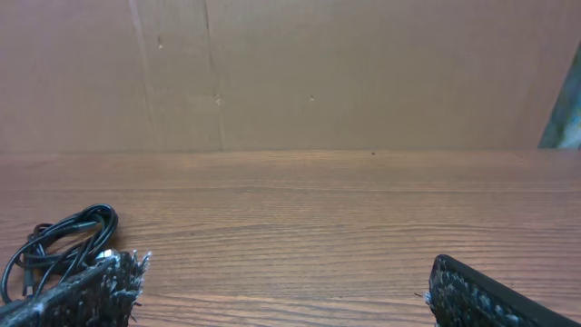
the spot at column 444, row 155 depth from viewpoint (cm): 58.6
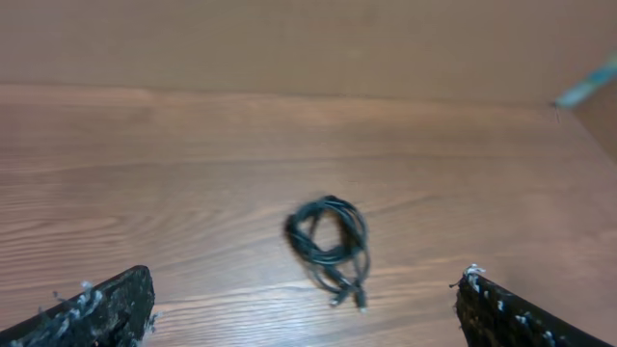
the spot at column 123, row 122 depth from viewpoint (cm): 50.9
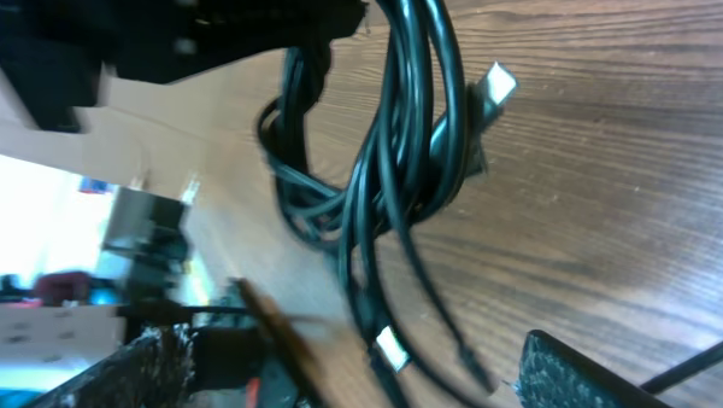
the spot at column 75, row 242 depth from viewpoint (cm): 327.4
